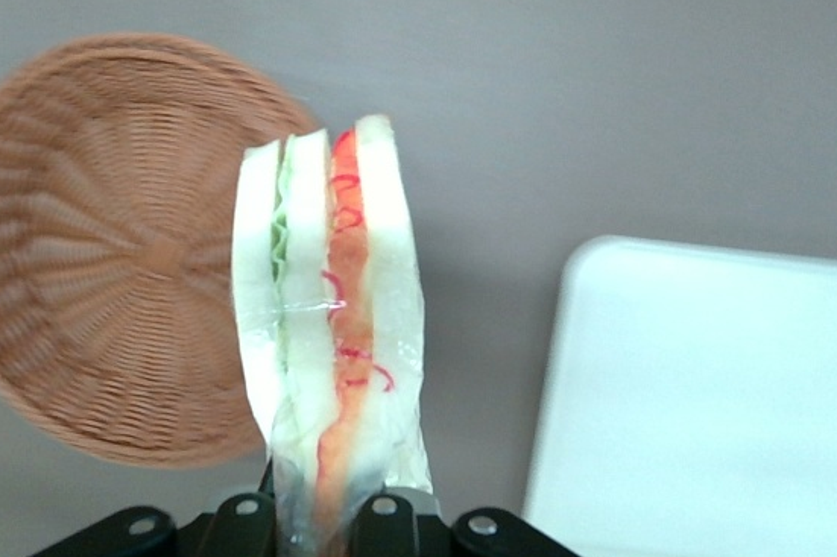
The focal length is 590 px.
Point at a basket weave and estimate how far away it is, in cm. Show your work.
Location: (91, 175)
Edge pixels: (79, 448), (147, 35)
Apparent size = √((147 - 79)² + (448 - 35)²) = 419 px
Real size ≈ 28.6 cm
Depth = focal length · real size / apparent size = 590 · 28.6 / 419 = 40.3 cm
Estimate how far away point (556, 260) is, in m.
0.431
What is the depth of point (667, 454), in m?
0.452
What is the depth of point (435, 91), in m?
0.414
